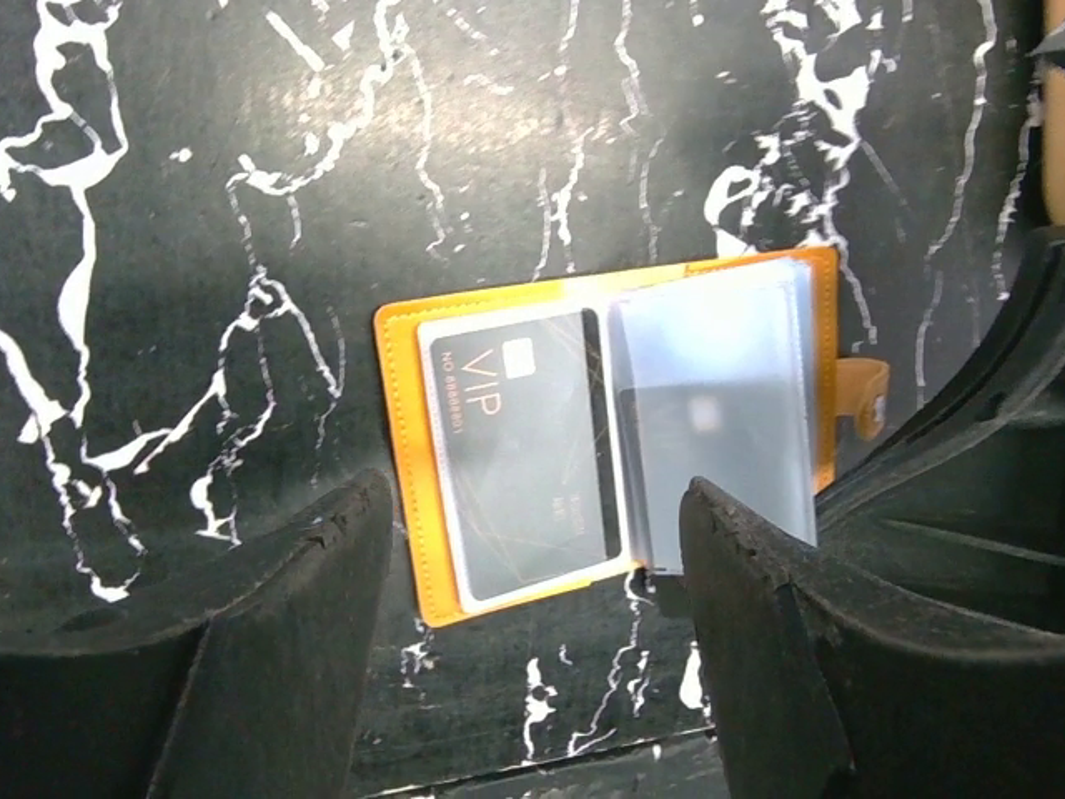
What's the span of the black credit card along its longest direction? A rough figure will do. 9 cm or so.
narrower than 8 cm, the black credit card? yep
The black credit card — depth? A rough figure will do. 22 cm, roughly.
